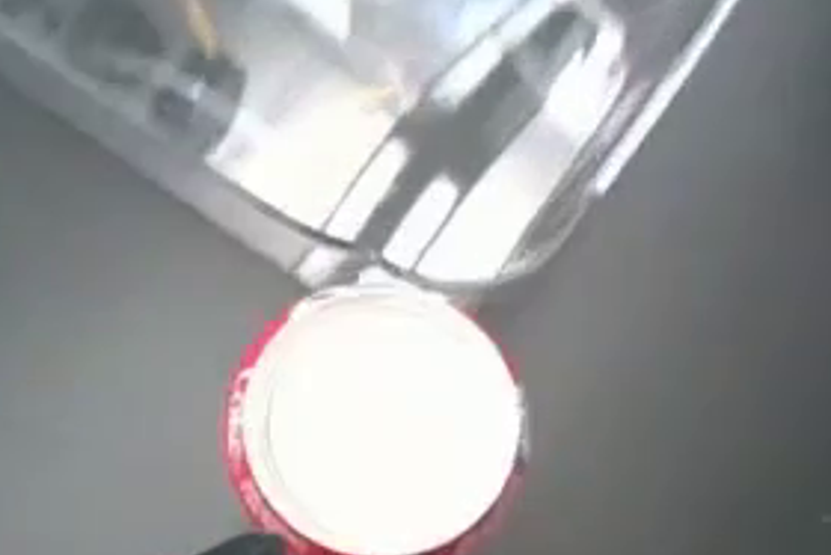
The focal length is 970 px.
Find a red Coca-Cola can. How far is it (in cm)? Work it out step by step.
Position in the image: (375, 402)
Endpoints: (268, 327), (476, 535)
Span in pixels = sqrt((476 - 268)^2 + (535 - 327)^2) = 294 px
True span ≈ 5.8 cm
Depth = focal length * true span / span in pixels = 970 * 5.8 / 294 = 19.1 cm
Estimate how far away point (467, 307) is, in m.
0.317
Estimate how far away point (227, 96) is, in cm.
30.6
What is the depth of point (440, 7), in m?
0.327
